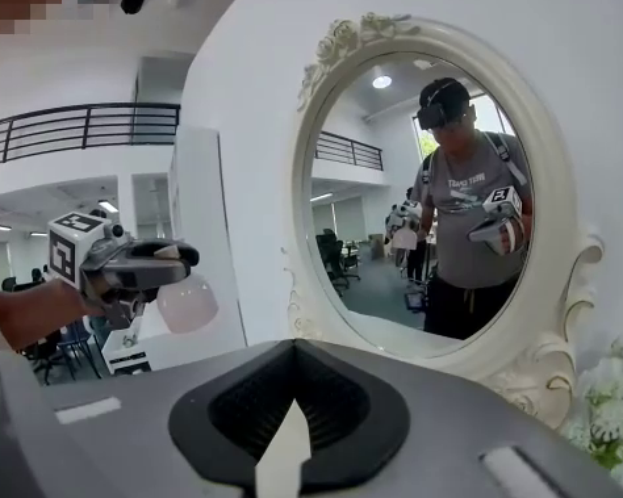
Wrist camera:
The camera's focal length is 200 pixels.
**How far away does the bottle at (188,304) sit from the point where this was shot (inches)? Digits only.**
8.9

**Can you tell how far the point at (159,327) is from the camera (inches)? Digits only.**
38.9

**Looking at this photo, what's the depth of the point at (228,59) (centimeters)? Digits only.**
83.5

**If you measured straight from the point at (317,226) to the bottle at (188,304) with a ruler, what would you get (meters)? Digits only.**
0.356

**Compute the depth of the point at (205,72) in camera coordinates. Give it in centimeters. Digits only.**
124.9

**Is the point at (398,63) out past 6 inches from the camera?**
Yes.

